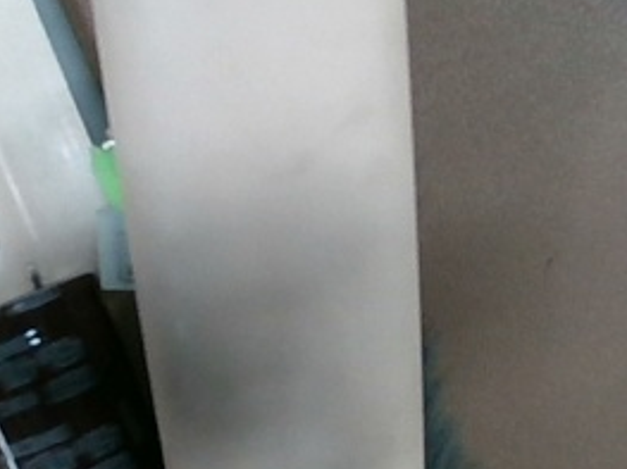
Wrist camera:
Relative to the brush at column 282, row 303, the surface at column 94, row 358 is further back by 5 centimetres.
Of the two, the surface at column 556, row 146 and the surface at column 284, row 46, the farther is the surface at column 556, row 146.
The surface at column 77, row 79 lies at roughly 19 centimetres from the camera.
From where the picture was taken, the surface at column 206, row 74 is about 11 centimetres away.
Checking the surface at column 418, row 127 against the surface at column 170, row 372, the one with less depth is the surface at column 170, row 372.
The distance separating the brush at column 282, row 303 and the surface at column 556, row 146 is roughly 8 centimetres.
